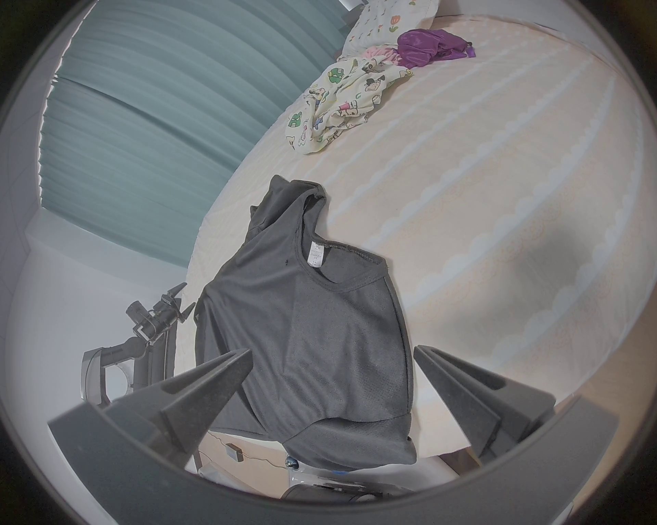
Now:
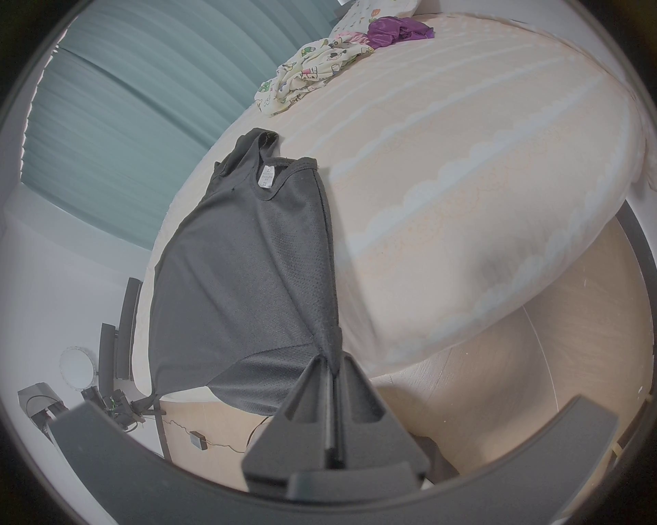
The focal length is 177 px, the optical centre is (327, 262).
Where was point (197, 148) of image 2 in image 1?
[218, 167]
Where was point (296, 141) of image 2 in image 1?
[352, 214]
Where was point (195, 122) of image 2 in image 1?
[214, 143]
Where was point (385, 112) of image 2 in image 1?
[465, 206]
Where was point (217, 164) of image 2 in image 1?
[253, 209]
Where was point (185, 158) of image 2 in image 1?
[207, 178]
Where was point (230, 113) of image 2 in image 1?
[249, 132]
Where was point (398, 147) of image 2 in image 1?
[485, 277]
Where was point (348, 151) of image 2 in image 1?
[429, 264]
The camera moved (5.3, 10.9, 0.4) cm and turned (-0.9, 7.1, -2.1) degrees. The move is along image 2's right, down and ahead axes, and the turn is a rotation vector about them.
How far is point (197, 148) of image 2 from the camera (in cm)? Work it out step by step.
In image 1: (218, 167)
Lens distortion: too large to triangulate
Estimated depth ≈ 117.3 cm
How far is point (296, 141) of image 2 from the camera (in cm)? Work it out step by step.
In image 1: (352, 214)
Lens distortion: too large to triangulate
Estimated depth ≈ 22.2 cm
